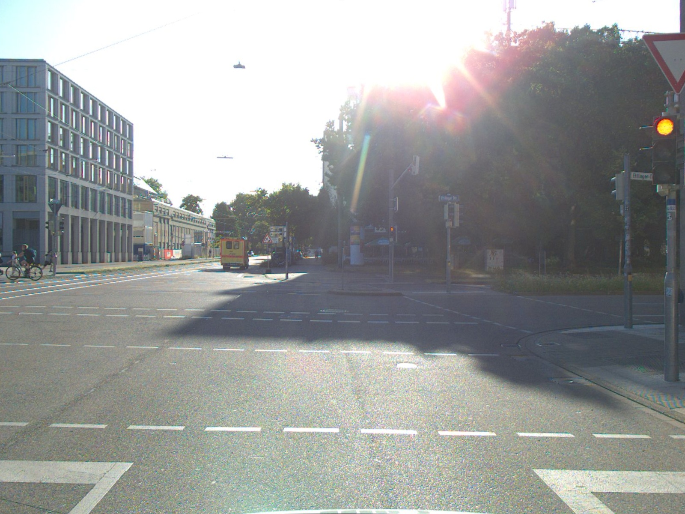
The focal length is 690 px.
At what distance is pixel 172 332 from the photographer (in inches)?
526

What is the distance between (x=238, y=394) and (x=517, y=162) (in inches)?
1466

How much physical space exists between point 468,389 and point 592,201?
1483 inches

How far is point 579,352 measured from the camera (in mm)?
11299

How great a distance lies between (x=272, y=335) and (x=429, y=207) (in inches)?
1243

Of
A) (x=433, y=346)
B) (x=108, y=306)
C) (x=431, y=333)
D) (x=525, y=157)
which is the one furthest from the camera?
(x=525, y=157)

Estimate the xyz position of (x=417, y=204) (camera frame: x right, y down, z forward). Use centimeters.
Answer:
(480, -318, 4417)

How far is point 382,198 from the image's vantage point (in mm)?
49036

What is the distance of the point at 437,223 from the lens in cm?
4831

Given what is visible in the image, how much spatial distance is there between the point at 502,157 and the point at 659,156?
34.3 meters

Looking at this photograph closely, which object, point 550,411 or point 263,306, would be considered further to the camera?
point 263,306

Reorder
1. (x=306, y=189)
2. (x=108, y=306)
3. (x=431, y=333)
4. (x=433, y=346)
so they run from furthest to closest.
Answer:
(x=306, y=189) > (x=108, y=306) > (x=431, y=333) > (x=433, y=346)

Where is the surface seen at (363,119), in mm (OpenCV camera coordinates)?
(1462, -9247, 48899)

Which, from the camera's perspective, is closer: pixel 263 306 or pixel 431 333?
pixel 431 333

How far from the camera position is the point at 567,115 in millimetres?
42439

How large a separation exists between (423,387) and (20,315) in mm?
11060

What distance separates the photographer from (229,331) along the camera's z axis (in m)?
13.8

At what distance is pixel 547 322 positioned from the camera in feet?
54.0

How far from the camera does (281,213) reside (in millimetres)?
77583

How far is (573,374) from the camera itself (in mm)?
9632

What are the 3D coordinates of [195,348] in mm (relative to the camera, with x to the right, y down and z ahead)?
(-2390, 1421, 11265)

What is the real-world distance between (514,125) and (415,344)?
34110 millimetres

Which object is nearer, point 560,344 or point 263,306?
point 560,344
